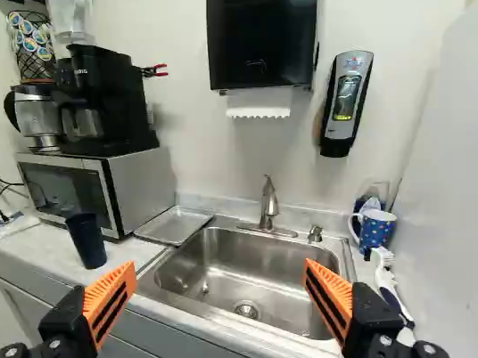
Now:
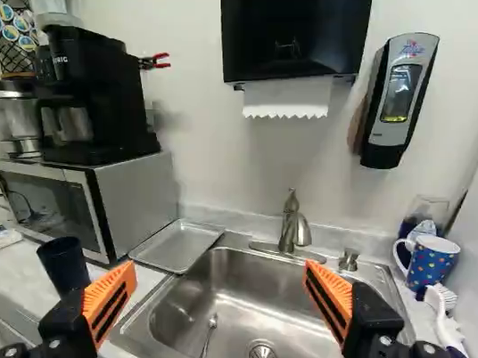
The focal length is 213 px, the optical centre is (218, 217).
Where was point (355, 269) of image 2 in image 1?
[320, 240]
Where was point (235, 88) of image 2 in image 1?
[221, 93]
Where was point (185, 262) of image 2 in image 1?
[181, 237]
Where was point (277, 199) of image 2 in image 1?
[257, 185]
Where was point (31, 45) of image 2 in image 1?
[47, 55]
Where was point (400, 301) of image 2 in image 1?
[352, 262]
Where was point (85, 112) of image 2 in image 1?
[96, 113]
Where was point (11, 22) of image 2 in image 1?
[30, 35]
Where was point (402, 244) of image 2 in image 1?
[355, 217]
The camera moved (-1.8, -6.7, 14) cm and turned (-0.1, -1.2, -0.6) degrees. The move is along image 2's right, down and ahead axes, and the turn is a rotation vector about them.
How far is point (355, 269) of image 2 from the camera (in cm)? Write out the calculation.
Same point in image 1: (320, 240)
Lens distortion: small
Without the rotation = (320, 240) rotated by (0.1, 1.2, 0.6) degrees = (325, 241)
Shift in x = 325 - 355 = -30 px
Pixels from centre = 325 - 218 = 107 px
Depth = (focal length * move right - pixels from centre * move ahead) / shift = (213 * (-1.8) - 107 * 14) / (-30) = (-383.4 - 1498) / (-30) = -1881.4 / (-30) = 62.7 cm
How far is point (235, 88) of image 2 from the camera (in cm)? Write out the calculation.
Same point in image 1: (221, 93)
Lens distortion: small
Without the rotation = (221, 93) rotated by (0.1, 1.2, 0.6) degrees = (227, 92)
Shift in x = 227 - 235 = -8 px, too small to triangulate
Depth by eye: about 55.8 cm
